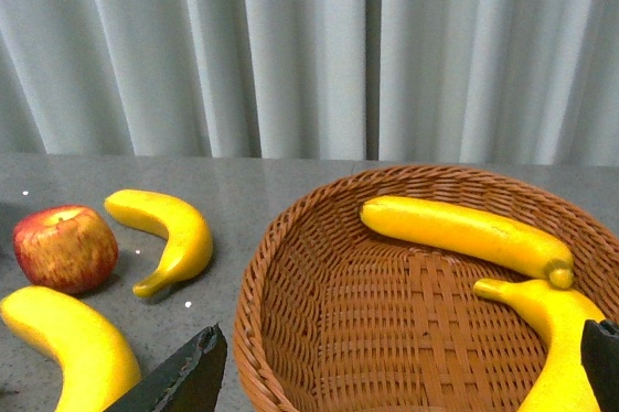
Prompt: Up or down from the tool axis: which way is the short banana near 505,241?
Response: Down.

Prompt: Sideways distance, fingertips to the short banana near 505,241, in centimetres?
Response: Right by 10.9 cm.

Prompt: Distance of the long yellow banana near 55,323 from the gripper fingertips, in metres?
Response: 0.274 m.

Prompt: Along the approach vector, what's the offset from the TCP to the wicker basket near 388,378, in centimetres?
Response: 11.7 cm.

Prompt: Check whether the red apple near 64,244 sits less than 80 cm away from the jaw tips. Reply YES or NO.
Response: YES.

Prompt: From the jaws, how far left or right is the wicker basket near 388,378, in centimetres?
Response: Right by 1.3 cm.

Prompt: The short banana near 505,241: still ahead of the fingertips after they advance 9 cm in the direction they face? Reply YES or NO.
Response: YES.

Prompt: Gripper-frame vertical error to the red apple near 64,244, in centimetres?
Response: Down by 10.4 cm.

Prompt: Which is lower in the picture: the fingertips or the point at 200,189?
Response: The fingertips.

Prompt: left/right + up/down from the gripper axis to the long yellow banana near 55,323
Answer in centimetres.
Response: Left by 20.2 cm, down by 12.1 cm.

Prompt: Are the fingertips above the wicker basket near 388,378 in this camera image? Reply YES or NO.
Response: YES.

